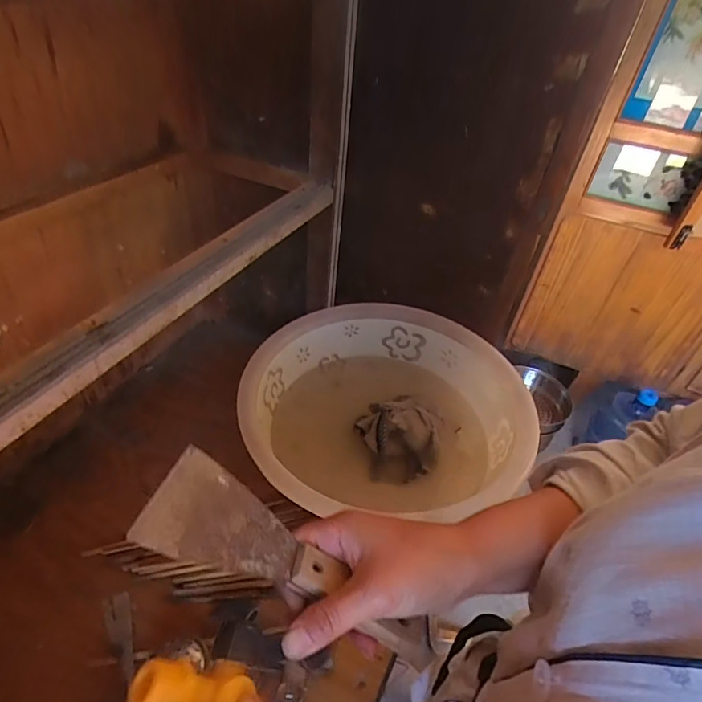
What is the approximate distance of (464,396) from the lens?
718 millimetres

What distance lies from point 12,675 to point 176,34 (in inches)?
28.27

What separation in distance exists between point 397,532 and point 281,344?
1.389 ft

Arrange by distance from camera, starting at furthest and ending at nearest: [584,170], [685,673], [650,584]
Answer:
[584,170] → [650,584] → [685,673]

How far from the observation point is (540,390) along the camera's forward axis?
1899 mm

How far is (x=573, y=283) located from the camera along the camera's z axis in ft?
5.339

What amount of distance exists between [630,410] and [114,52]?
1792mm

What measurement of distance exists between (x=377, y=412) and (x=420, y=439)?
0.070 metres

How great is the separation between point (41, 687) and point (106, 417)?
1.093 ft

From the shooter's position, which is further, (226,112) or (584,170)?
(584,170)

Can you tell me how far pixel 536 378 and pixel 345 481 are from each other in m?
1.511

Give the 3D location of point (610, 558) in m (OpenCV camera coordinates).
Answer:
(0.113, 0.090, 0.201)

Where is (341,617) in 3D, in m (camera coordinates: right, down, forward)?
(-0.005, 0.145, 0.252)

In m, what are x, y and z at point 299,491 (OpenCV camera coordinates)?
(-0.054, 0.149, 0.494)

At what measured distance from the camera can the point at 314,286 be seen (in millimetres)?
730

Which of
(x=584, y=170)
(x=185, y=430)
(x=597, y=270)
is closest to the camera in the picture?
(x=185, y=430)

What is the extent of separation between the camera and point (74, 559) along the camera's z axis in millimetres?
538

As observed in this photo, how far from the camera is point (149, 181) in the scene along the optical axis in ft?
2.089

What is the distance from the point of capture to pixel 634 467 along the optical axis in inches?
12.94

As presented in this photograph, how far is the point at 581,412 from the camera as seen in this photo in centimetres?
199.2

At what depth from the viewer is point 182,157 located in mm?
667

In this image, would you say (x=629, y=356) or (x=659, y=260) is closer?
(x=659, y=260)

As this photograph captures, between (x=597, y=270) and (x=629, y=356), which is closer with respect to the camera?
(x=597, y=270)
